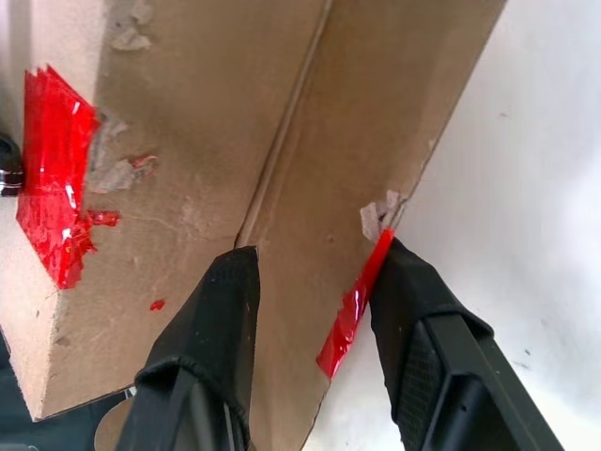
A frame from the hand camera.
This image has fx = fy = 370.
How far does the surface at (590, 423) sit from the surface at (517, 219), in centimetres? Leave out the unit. 5.5
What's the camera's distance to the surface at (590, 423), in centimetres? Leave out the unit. 9.3
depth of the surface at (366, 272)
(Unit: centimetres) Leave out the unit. 8.3
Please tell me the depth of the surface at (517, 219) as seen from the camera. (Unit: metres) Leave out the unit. 0.097
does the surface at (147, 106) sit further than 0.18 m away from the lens Nope
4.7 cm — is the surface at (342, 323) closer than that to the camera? Nope
